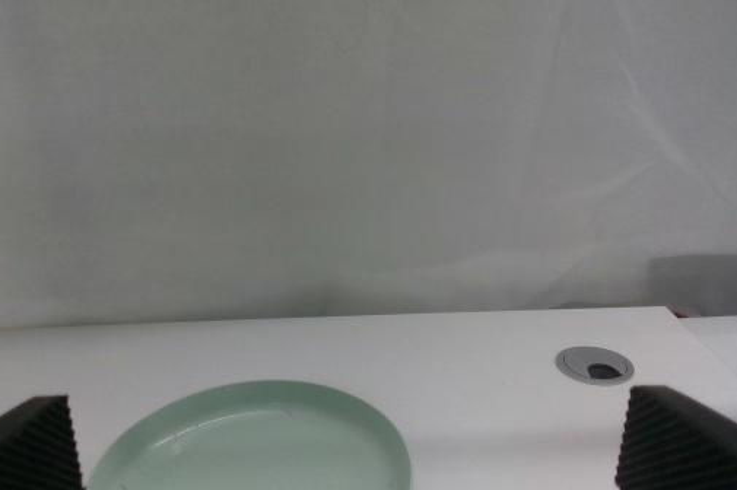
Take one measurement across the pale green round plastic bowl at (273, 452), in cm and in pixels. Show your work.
Actual size ~ 18.4 cm
Edges: (107, 452), (406, 452)
Apparent size = 406 - 107 = 299 px
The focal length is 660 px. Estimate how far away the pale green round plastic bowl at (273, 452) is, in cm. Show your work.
Distance from the camera = focal length * actual size / apparent size = 660 * 18.4 / 299 = 40.6 cm
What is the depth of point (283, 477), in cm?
40.3
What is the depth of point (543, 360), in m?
0.53
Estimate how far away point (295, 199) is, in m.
0.58
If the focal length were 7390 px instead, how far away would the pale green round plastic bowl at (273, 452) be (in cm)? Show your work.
Distance from the camera = focal length * actual size / apparent size = 7390 * 18.4 / 299 = 454.8 cm
